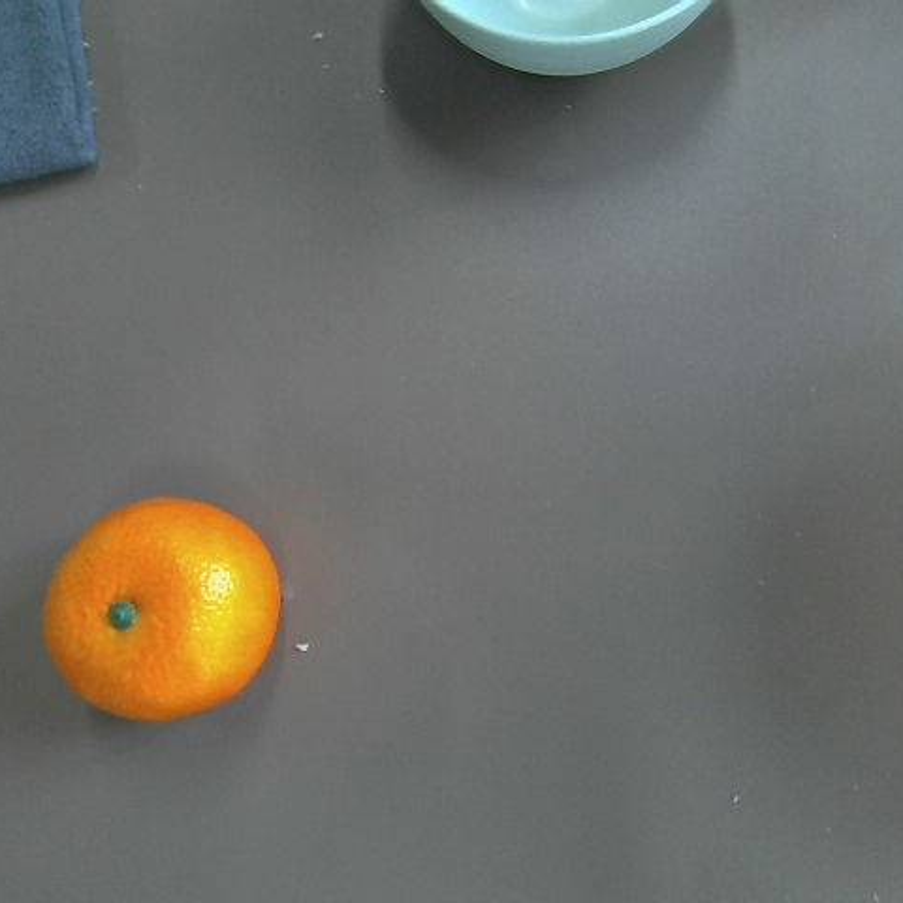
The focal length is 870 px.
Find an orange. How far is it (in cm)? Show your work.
Pixel: (160, 612)
Edges: (161, 499), (161, 719)
Size in pixels = 719 - 499 = 220 px
Actual size ≈ 7.0 cm
Depth = focal length × actual size / size in pixels = 870 × 7.0 / 220 = 27.7 cm
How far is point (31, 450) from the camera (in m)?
0.335
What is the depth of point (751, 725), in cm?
30.1
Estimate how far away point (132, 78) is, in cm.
35.2
